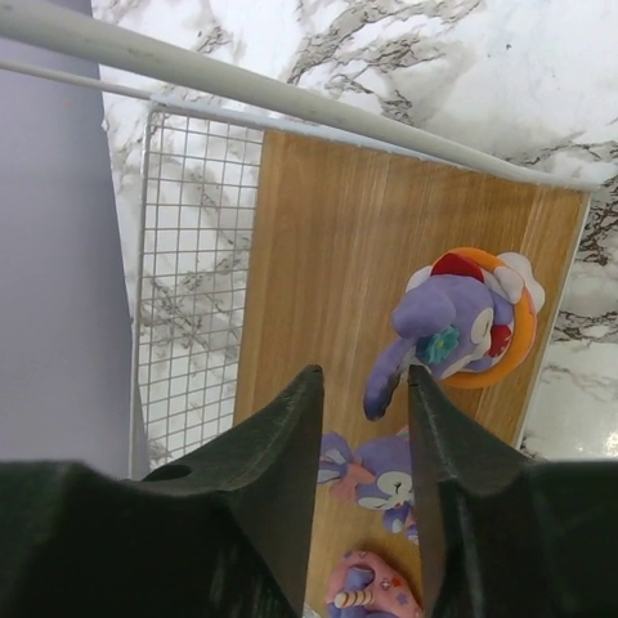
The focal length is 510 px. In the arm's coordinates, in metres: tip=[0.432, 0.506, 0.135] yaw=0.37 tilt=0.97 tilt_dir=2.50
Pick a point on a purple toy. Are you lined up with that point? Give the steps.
Purple toy: at (370, 477)
Going straight down, the gripper lands at: (516, 335)
Offset right in the picture ≈ -0.037 m
Offset up in the picture ≈ -0.056 m
Picture right, in the arm's axes = (cos(yaw), sin(yaw)) = (cos(0.37), sin(0.37)) = (0.932, 0.362)
Picture up, in the arm's axes = (-sin(yaw), cos(yaw)) = (-0.362, 0.932)
Move = offset right * picture right + offset up * picture up = -0.037 * (0.932, 0.362) + (-0.056) * (-0.362, 0.932) = (-0.014, -0.066) m
Target = tip + move = (0.432, 0.506) + (-0.014, -0.066) = (0.418, 0.440) m
Distance to move = sqrt((-0.014)^2 + (-0.066)^2) = 0.067 m
Lined up (within 0.02 m)? 0.067 >= 0.02, so no
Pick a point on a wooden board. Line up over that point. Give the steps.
Wooden board: at (352, 218)
Going straight down, the gripper lands at: (516, 335)
Offset right in the picture ≈ -0.085 m
Offset up in the picture ≈ 0.059 m
Picture right, in the arm's axes = (cos(yaw), sin(yaw)) = (cos(0.37), sin(0.37)) = (0.932, 0.362)
Picture up, in the arm's axes = (-sin(yaw), cos(yaw)) = (-0.362, 0.932)
Move = offset right * picture right + offset up * picture up = -0.085 * (0.932, 0.362) + 0.059 * (-0.362, 0.932) = (-0.101, 0.024) m
Target = tip + move = (0.432, 0.506) + (-0.101, 0.024) = (0.331, 0.530) m
Distance to move = sqrt((-0.101)^2 + 0.024^2) = 0.104 m
Lined up before the move (within 0.02 m)? 0.104 >= 0.02, so no
